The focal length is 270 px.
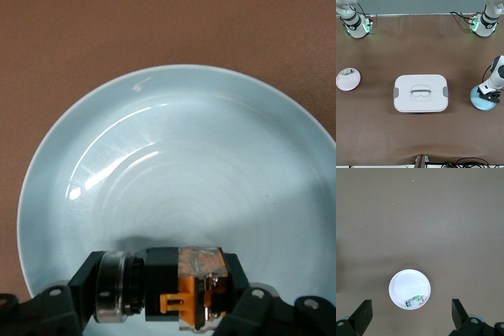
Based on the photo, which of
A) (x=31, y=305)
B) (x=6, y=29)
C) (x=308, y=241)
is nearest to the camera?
(x=31, y=305)

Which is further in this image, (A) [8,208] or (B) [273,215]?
(A) [8,208]

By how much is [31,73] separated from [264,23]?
141 millimetres

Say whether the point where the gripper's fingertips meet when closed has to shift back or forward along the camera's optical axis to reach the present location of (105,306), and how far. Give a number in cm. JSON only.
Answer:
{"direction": "back", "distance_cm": 3.7}

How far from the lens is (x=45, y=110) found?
0.172 m

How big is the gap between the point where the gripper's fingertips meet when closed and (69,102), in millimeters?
119

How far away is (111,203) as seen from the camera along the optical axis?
0.541 ft

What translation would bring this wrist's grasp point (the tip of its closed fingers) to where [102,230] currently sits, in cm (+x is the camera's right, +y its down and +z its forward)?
(-3.8, -2.6, 0.4)

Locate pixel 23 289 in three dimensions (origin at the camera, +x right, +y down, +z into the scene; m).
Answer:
(-0.098, 0.082, 0.186)

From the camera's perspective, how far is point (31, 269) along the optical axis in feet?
0.529

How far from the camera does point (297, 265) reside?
146mm

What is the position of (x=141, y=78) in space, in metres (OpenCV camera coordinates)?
(-0.014, -0.047, 0.144)

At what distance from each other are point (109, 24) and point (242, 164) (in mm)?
112

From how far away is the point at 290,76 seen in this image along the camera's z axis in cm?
14.5

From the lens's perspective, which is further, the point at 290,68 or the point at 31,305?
the point at 290,68

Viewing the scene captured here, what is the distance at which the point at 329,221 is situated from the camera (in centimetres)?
13.8

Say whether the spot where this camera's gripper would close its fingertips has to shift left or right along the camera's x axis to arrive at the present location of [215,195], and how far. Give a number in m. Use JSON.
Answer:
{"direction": "right", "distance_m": 0.030}

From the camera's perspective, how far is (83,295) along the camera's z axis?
0.123 metres

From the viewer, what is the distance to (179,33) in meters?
0.154

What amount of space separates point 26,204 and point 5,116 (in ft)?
0.203

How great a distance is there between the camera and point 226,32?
14.9cm

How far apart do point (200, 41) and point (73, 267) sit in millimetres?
156

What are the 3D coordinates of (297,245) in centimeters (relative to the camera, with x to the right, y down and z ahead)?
(7.2, 4.3, 14.6)

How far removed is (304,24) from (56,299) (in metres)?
0.178

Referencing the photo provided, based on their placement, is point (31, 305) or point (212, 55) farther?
point (212, 55)

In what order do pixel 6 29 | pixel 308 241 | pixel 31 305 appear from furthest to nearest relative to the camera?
1. pixel 6 29
2. pixel 308 241
3. pixel 31 305

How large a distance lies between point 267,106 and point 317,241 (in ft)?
0.253
